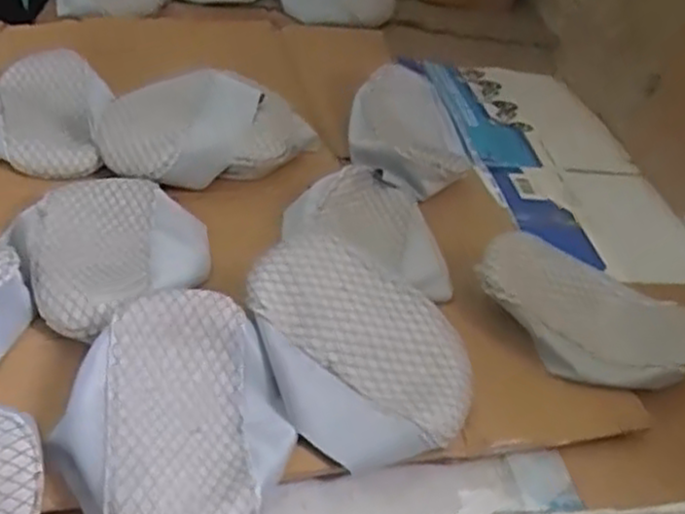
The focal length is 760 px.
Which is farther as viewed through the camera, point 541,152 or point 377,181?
point 541,152

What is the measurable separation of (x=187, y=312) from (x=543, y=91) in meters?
1.084

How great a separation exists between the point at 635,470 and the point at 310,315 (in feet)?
1.376

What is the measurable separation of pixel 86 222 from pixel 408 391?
0.480 m

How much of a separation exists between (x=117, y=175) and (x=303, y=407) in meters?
0.476

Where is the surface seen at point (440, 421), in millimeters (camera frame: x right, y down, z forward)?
(105, 176, 821)

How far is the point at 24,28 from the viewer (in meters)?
1.475

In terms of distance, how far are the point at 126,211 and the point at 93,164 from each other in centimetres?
14.5

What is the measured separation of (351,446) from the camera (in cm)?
81.5

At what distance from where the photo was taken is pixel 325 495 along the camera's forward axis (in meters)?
0.804

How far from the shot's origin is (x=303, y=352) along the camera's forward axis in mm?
861

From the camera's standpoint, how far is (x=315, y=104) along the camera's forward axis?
1.799 metres

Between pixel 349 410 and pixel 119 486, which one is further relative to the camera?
pixel 349 410

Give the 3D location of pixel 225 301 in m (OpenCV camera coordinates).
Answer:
(-0.134, 0.050, 0.860)

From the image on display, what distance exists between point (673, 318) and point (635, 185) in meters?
0.503

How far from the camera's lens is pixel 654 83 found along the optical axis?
5.069 ft

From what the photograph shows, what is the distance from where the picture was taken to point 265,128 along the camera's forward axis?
1.199m

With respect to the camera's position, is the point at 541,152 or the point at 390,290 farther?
the point at 541,152

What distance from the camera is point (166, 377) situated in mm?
824

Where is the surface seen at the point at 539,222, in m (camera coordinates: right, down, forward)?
(0.329, -0.058, 1.283)

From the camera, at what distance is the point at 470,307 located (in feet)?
3.329

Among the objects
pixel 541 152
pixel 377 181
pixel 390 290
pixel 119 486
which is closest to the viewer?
pixel 119 486

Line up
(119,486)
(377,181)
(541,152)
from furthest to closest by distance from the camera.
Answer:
(541,152)
(377,181)
(119,486)
